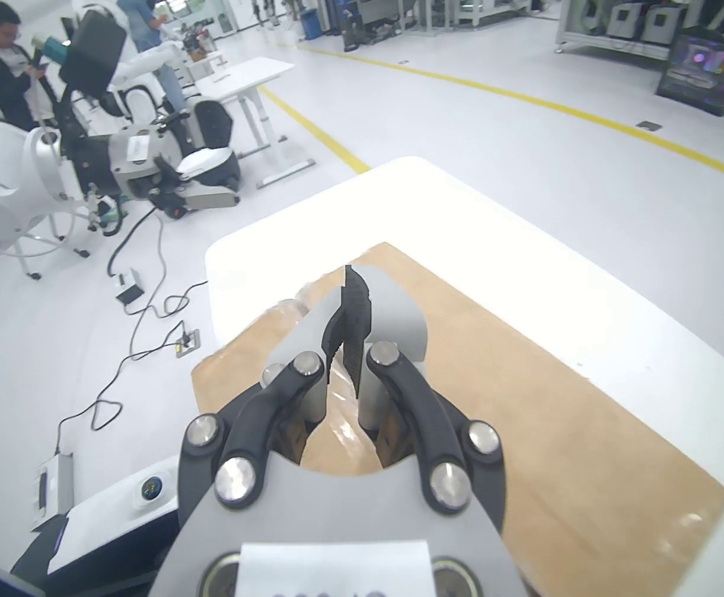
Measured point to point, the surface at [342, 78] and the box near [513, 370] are 165 inches apart.
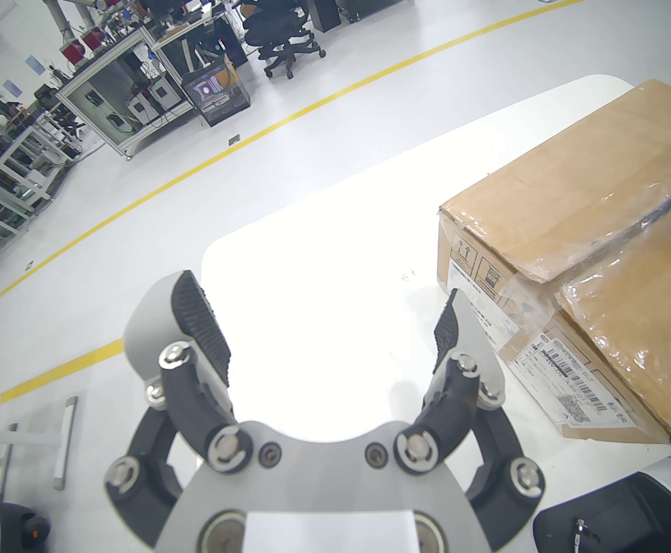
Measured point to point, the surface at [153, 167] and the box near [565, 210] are 126 inches apart.
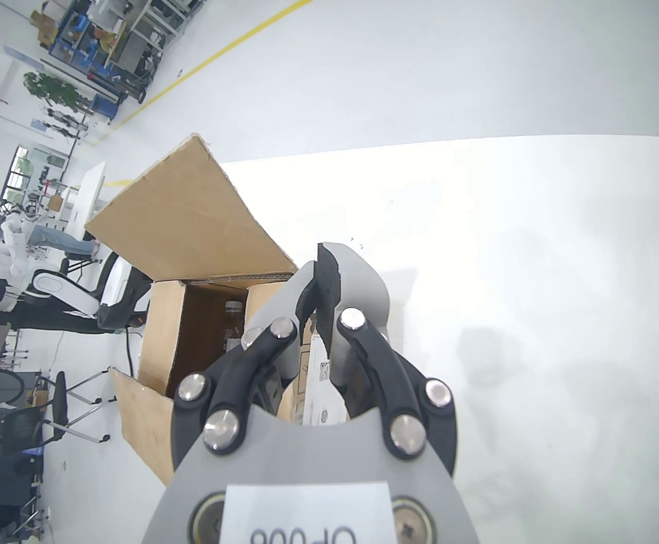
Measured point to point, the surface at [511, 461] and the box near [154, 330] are 18 inches apart.
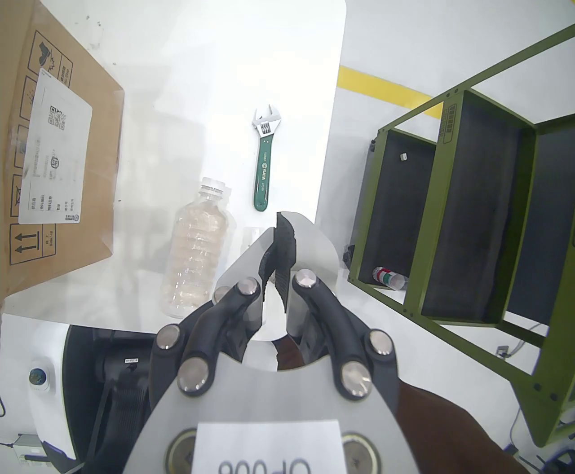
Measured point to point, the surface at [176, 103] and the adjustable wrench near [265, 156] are 6 inches apart.
